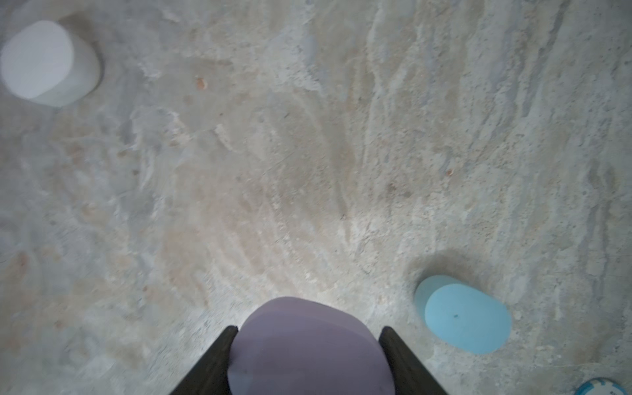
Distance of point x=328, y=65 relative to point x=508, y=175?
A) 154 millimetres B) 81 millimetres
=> A) 154 millimetres
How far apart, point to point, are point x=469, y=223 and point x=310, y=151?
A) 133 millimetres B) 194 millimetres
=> A) 133 millimetres
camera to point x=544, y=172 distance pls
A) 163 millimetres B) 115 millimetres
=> A) 163 millimetres
